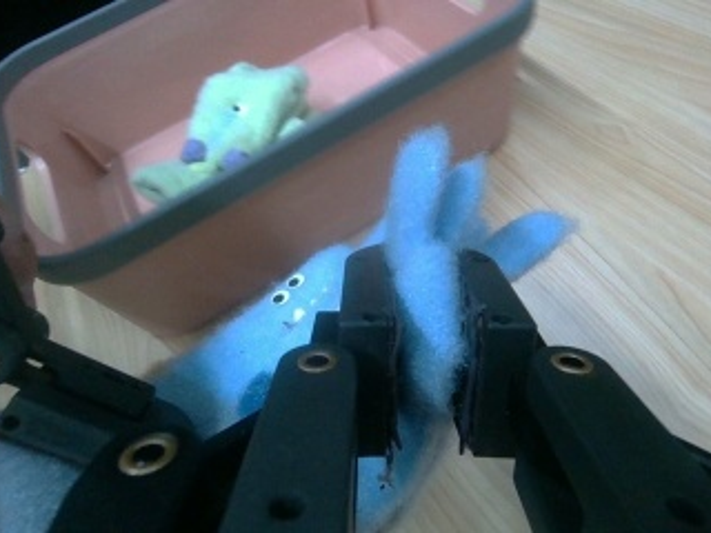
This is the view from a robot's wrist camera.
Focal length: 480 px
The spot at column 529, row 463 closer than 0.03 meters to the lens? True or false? false
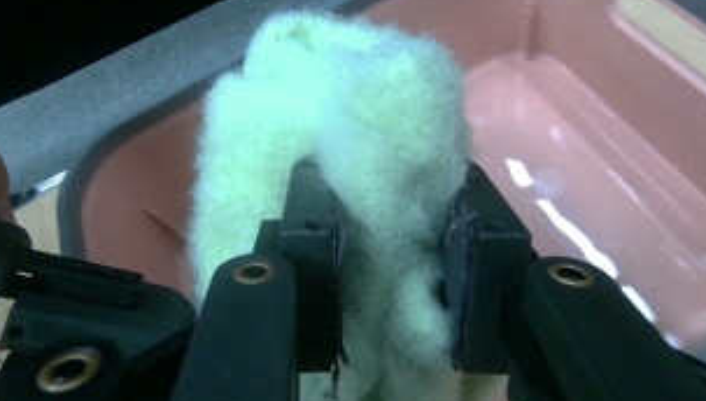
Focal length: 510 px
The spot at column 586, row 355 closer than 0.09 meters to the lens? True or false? true
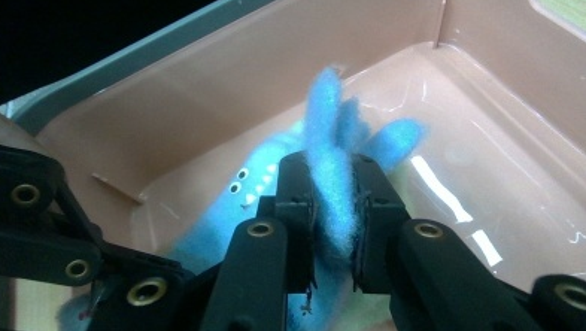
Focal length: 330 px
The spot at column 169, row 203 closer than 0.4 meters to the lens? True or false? true
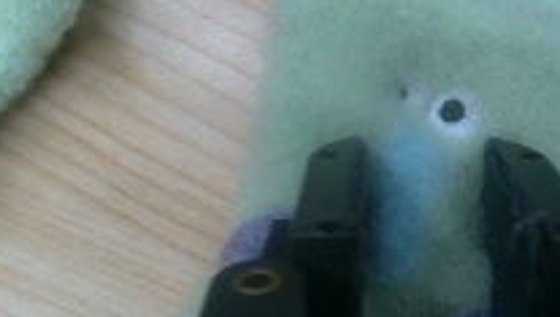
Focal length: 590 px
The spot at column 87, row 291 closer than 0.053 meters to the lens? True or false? false
